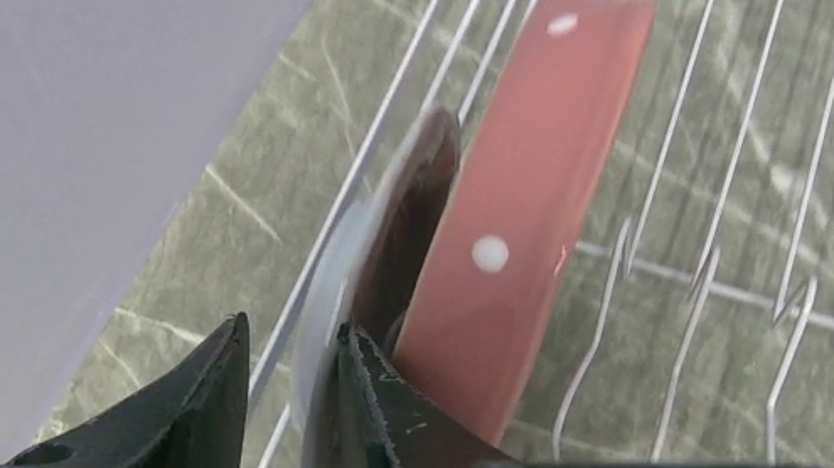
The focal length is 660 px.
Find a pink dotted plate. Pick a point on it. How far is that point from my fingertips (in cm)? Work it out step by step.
Where the fingertips would meet: pixel (293, 337), depth ≈ 14.9 cm
Pink dotted plate: pixel (533, 165), depth ≈ 12.2 cm
Forward = object depth - fingertip depth = 12.2 - 14.9 = -2.7 cm
Right of the fingertips ≈ 4.6 cm
Down from the fingertips ≈ -3.5 cm
Straight-line distance = sqrt(forward^2 + right^2 + down^2) = sqrt((-2.7)^2 + 4.6^2 + (-3.5)^2) = 6.4 cm
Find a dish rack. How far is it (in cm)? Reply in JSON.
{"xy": [716, 266], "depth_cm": 29.8}
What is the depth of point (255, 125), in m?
0.373
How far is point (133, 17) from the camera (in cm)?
28.7
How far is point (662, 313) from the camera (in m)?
0.296
